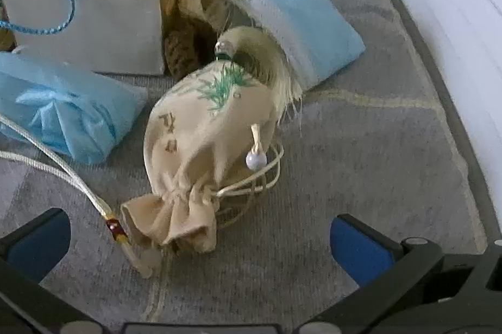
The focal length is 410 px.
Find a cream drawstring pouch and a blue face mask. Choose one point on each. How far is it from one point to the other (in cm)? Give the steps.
Cream drawstring pouch: pixel (181, 203), depth ≈ 14.3 cm
Blue face mask: pixel (78, 113), depth ≈ 17.8 cm
Gap in the image plane ≈ 5.9 cm
Depth gap = 17.8 - 14.3 = 3.5 cm
Distance = √(gap in the image plane² + depth gap²) = √(5.9² + 3.5²) = 6.9 cm
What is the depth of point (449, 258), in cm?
7.8
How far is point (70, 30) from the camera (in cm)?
21.7
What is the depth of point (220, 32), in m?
0.234
